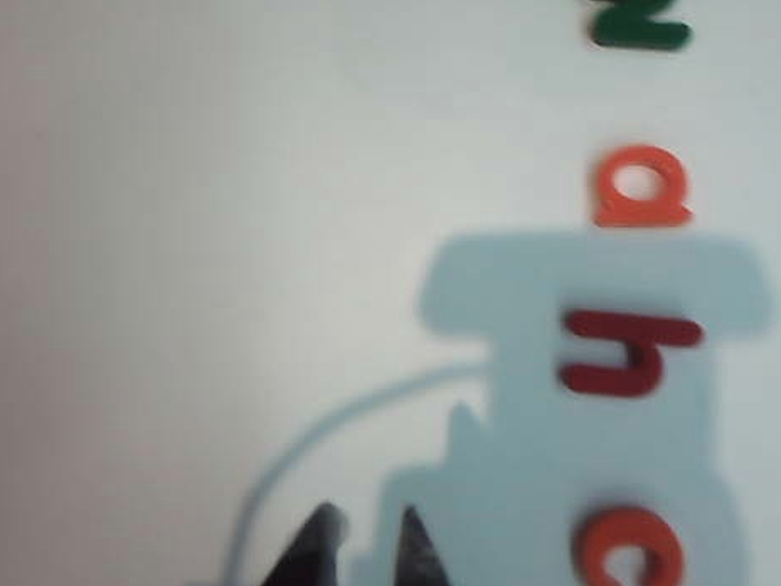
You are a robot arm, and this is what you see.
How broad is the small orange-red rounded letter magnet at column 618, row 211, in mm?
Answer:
23
